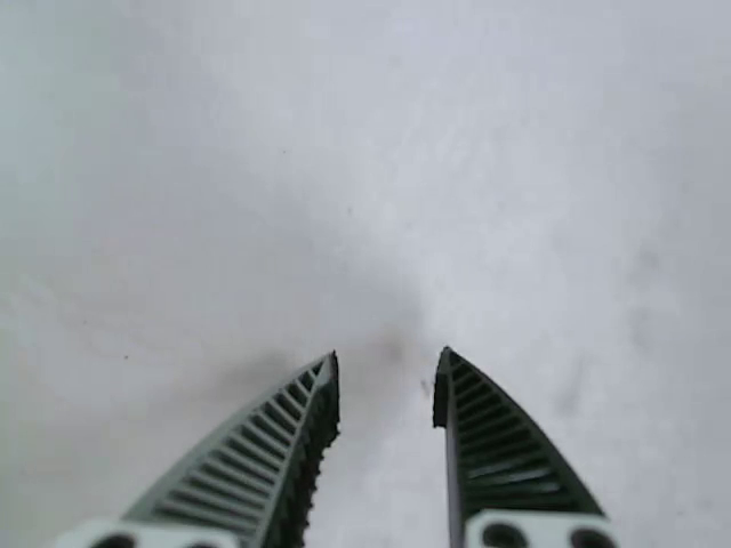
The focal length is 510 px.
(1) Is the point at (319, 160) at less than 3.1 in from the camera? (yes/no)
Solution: no
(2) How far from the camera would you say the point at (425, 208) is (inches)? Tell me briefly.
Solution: About 5.4 in from the camera.
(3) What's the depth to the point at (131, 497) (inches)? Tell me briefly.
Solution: Depth: 5.3 in.
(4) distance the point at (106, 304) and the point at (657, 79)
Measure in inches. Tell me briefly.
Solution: Straight line: 6.2 in.
